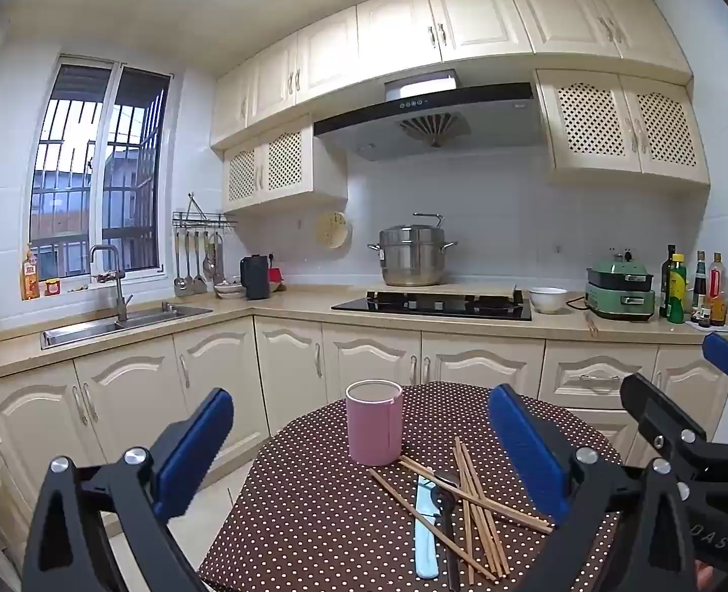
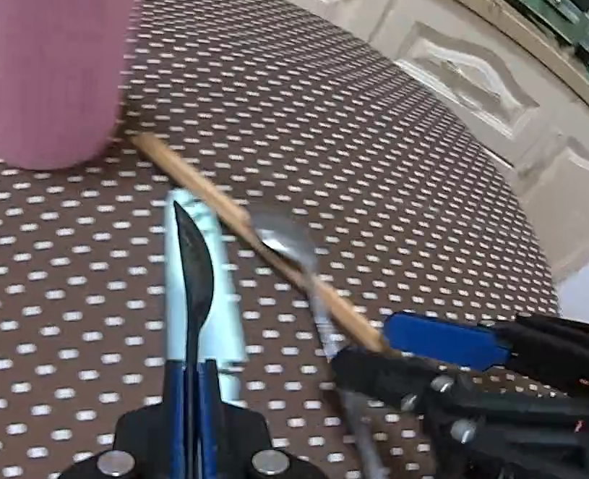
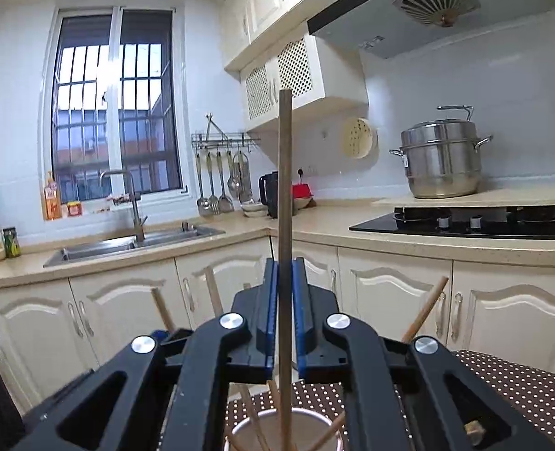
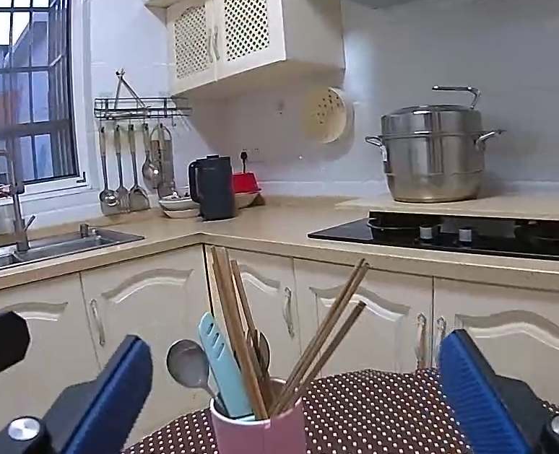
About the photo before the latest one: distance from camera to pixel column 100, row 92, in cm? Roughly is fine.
135 centimeters
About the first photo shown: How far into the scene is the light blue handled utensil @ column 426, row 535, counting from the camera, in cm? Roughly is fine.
26 centimeters
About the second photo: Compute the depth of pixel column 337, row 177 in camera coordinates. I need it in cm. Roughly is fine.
26 centimeters
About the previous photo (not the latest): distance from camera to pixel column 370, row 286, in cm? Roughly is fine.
82 centimeters
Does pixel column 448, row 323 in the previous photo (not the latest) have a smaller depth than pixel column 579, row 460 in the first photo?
No
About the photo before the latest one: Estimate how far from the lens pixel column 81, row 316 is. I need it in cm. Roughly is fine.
82 centimeters
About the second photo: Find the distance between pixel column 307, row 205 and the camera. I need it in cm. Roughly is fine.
23 centimeters
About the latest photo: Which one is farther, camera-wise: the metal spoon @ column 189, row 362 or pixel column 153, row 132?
Pixel column 153, row 132
